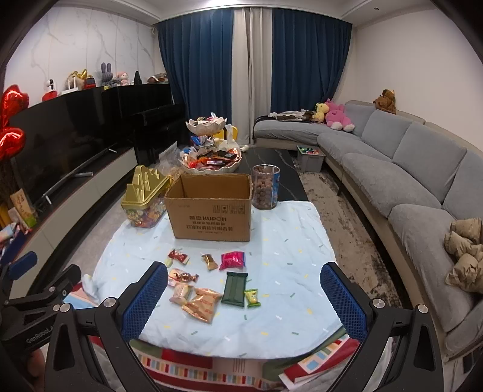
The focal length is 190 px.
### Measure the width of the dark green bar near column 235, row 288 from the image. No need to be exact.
Width-wise, the dark green bar near column 235, row 288 comes in at 2 inches.

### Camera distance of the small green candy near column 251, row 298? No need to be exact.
In camera coordinates, the small green candy near column 251, row 298 has a depth of 15 inches.

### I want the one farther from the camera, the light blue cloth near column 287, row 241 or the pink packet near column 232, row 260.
Between the pink packet near column 232, row 260 and the light blue cloth near column 287, row 241, the one that lies farther from the camera is the light blue cloth.

